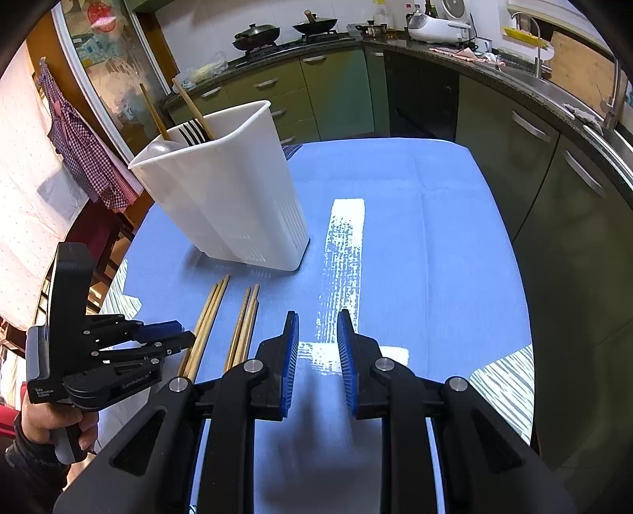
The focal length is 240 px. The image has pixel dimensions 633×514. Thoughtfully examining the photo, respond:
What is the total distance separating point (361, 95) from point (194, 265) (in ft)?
5.11

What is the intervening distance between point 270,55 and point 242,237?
1493mm

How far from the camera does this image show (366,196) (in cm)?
29.2

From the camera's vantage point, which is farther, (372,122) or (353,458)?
(372,122)

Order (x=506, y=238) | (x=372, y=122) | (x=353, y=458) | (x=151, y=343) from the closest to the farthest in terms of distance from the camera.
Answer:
(x=353, y=458) < (x=151, y=343) < (x=506, y=238) < (x=372, y=122)

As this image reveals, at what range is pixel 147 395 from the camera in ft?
0.65

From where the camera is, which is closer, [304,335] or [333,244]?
[304,335]

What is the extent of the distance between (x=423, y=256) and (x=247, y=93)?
147.4 cm

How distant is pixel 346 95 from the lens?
4.268ft

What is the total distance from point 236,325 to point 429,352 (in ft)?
0.60

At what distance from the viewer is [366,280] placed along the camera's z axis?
0.23 metres

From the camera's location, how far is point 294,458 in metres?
0.15

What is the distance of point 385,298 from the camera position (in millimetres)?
214

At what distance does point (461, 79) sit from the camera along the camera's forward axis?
492 mm

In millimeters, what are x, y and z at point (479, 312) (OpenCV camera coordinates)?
(150, 47, 181)

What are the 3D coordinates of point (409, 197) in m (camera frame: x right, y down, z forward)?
(0.117, -0.078, 0.276)

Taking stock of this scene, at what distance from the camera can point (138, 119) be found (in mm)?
869

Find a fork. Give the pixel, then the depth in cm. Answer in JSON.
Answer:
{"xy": [193, 133], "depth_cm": 18.2}

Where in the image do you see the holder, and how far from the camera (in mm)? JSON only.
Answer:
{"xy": [237, 198], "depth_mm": 165}
